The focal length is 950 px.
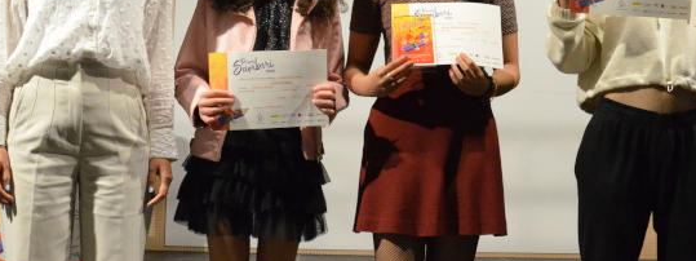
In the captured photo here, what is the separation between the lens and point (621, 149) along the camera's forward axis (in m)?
1.93

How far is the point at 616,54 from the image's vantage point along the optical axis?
2005 millimetres

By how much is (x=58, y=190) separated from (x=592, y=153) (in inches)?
43.0

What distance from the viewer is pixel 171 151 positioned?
7.01ft

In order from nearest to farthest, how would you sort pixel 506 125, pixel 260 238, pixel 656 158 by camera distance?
pixel 656 158 < pixel 260 238 < pixel 506 125

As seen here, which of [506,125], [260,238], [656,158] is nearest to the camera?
[656,158]

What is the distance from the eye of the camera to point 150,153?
213 centimetres

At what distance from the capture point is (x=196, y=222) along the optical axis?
2249 mm

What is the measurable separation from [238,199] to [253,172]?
7 cm

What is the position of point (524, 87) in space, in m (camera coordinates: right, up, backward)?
(1.37, 0.34, -7.30)

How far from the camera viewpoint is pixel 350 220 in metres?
7.46

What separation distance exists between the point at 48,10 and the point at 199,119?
407mm

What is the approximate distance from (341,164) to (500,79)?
5271 mm

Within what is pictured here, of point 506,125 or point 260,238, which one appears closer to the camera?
point 260,238

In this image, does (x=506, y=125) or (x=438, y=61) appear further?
(x=506, y=125)

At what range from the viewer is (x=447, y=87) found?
2167 millimetres

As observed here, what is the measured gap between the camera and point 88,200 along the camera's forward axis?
202 centimetres

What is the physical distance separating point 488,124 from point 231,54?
60cm

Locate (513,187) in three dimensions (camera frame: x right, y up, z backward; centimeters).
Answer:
(129, -45, -737)

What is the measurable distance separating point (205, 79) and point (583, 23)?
3.00 ft

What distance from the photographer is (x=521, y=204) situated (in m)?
7.40

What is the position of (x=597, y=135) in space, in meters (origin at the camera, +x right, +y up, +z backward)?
(0.53, -0.01, -1.98)

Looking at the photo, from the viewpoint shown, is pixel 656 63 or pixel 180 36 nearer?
pixel 656 63
